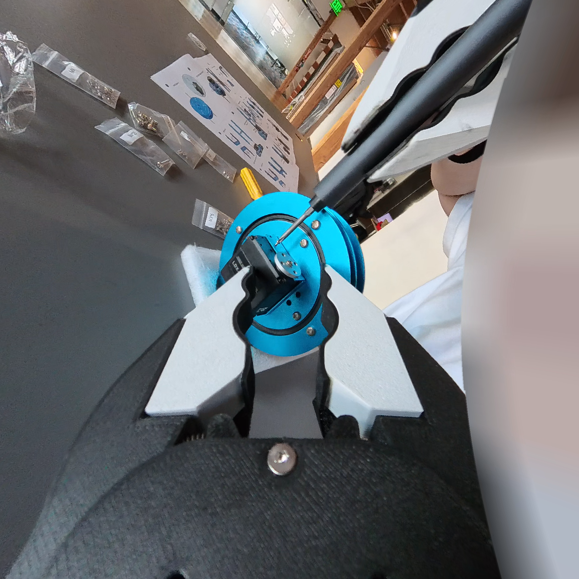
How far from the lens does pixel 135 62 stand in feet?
1.085

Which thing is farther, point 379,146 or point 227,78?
point 227,78

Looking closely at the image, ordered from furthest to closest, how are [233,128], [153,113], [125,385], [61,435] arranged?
1. [233,128]
2. [153,113]
3. [61,435]
4. [125,385]

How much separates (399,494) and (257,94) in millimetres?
951

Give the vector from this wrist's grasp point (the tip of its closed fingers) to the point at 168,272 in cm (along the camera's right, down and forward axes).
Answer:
(-9.6, 0.1, 4.0)

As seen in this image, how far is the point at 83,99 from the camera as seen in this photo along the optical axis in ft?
0.743

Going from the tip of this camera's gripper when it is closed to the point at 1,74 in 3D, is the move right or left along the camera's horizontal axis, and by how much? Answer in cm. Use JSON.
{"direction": "left", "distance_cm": 21.2}

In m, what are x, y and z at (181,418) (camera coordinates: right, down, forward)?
(-0.028, 0.033, 0.062)

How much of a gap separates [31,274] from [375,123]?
199mm

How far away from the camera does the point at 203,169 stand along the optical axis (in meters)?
0.309

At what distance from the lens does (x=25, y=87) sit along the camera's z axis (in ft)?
0.585

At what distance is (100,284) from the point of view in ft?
0.503

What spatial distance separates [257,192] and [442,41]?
0.875ft

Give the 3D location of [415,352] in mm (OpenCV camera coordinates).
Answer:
(41, 21, 79)

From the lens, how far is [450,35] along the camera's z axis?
0.114m

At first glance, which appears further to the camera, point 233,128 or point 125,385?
point 233,128

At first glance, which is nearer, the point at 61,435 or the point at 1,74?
the point at 61,435

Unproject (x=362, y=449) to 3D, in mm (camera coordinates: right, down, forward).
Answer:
(15, 34, 51)

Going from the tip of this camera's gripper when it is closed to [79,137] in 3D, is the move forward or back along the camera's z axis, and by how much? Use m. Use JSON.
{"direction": "forward", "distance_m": 0.047}

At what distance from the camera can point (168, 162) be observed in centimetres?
26.1

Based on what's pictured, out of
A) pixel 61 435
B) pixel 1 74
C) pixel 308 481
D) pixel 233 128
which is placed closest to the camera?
pixel 308 481

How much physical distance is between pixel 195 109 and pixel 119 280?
356 mm

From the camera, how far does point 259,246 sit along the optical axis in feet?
0.490

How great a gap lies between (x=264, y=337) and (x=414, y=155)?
0.461ft

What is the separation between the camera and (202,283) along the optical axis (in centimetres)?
19.4

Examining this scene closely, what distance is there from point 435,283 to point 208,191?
1.012 feet

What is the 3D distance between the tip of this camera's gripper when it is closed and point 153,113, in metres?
0.277
